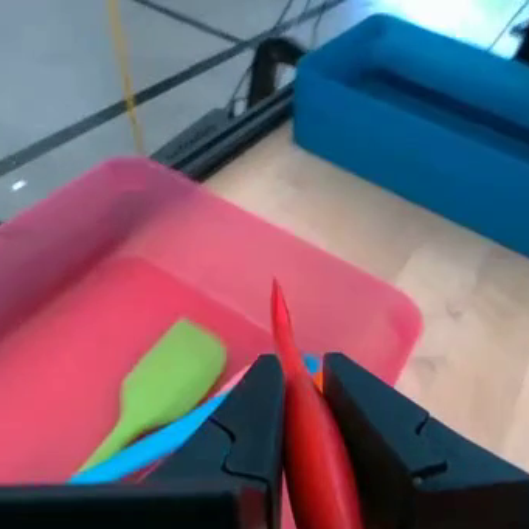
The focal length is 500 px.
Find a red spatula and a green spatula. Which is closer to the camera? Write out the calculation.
Red spatula: pixel (311, 450), depth ≈ 7.5 cm
Green spatula: pixel (155, 385), depth ≈ 25.1 cm
Depths: 7.5 < 25.1
Closer to the camera: red spatula
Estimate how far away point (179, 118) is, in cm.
203.0
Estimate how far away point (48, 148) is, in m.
1.766
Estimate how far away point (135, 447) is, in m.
0.220
